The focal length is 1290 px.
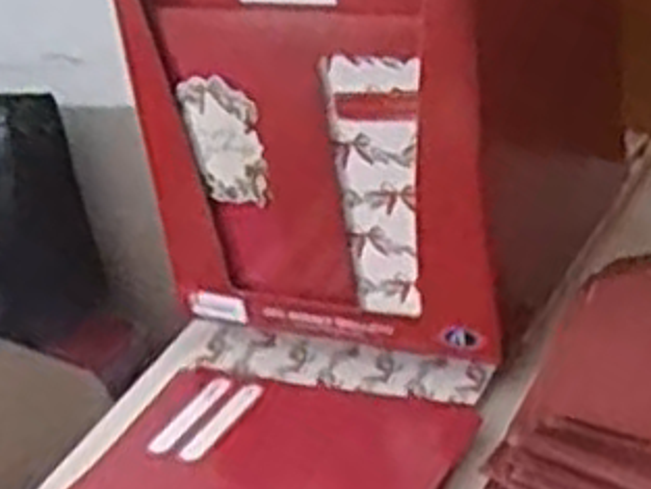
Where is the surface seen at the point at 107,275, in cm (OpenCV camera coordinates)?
(-18.6, 2.6, 111.4)

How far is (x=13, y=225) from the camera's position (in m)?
1.087

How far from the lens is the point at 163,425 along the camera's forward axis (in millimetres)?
675

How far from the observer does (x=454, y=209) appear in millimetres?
633

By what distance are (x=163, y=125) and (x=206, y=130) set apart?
0.131ft

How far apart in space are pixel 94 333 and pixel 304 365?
17.34 inches

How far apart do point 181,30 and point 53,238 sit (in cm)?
47.4

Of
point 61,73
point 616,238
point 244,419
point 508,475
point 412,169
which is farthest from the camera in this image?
point 61,73

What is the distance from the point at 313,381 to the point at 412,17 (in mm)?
220

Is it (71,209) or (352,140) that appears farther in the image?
(71,209)

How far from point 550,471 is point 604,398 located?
3.8 centimetres

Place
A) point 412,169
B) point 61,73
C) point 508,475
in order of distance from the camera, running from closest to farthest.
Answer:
point 508,475, point 412,169, point 61,73

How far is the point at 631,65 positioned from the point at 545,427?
0.426 m

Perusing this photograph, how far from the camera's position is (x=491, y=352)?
0.665m

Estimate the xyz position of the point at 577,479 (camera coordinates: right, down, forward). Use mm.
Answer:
(103, 96, 526)

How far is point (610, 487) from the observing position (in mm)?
521

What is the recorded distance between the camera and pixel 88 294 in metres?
1.112

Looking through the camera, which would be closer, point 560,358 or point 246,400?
point 560,358

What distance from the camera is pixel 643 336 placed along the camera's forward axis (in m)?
0.567

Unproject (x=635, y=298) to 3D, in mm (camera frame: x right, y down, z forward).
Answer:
(144, 25, 597)

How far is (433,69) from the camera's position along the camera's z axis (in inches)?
23.50

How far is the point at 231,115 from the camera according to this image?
66.6cm

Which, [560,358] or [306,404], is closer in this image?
[560,358]
